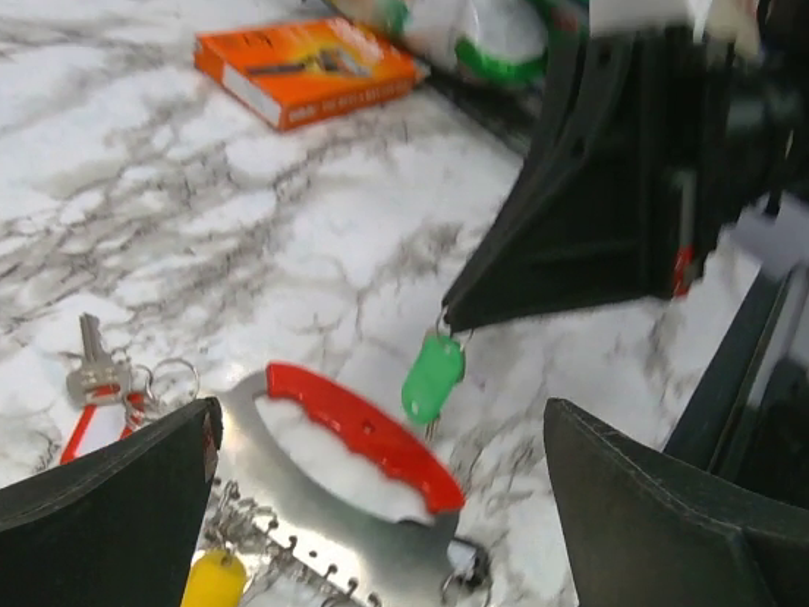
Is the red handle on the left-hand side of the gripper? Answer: Yes
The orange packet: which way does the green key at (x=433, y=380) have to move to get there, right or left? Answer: left
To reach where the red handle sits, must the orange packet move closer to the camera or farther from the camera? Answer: closer
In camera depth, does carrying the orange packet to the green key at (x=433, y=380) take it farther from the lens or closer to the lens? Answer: closer
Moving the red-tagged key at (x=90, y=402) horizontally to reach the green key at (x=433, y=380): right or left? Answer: right
